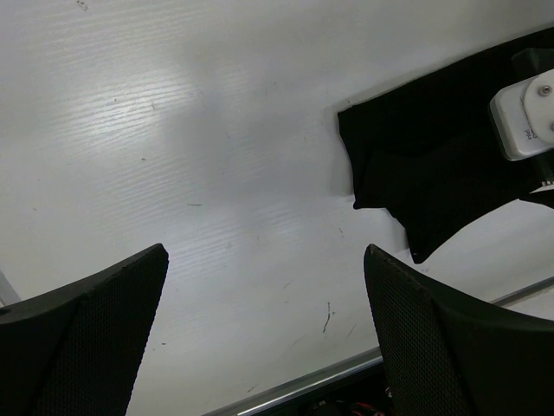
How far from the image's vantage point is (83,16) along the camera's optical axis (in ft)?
0.791

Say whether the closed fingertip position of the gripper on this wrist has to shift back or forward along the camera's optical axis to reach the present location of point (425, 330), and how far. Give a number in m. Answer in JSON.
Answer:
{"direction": "back", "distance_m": 0.064}

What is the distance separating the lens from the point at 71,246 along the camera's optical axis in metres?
0.294

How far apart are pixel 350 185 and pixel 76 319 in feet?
0.916

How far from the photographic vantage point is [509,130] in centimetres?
18.8

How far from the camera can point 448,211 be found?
1.178ft

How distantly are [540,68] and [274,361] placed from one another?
1.174 feet

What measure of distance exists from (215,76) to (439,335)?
25.3 cm

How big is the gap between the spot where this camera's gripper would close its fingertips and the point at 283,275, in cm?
20.5

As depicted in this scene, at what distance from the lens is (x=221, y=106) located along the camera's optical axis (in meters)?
0.281

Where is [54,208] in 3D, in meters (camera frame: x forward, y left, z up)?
(0.281, 0.185, 0.002)

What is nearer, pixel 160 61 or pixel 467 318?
pixel 467 318

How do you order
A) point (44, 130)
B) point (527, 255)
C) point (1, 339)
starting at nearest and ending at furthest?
point (1, 339)
point (44, 130)
point (527, 255)

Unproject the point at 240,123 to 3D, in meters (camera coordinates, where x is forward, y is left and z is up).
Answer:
(0.289, 0.031, 0.074)

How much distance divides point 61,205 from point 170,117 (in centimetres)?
11.8

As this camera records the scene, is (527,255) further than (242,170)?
Yes

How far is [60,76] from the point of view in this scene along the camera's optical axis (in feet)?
0.821

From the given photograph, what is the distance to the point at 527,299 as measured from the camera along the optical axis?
1.420 feet

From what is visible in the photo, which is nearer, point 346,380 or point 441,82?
point 441,82

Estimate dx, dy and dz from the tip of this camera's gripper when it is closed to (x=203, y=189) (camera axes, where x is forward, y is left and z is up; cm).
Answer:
(15.2, 5.9, 3.6)

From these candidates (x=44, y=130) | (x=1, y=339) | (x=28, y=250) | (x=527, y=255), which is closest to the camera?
(x=1, y=339)

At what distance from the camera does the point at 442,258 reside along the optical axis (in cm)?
38.5

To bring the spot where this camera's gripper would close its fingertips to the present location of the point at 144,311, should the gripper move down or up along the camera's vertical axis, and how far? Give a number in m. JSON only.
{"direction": "down", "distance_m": 0.020}

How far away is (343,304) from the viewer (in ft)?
1.239

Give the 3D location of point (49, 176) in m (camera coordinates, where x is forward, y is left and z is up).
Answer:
(0.272, 0.183, 0.028)

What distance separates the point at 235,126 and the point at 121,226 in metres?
0.133

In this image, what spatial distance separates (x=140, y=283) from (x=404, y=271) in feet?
0.295
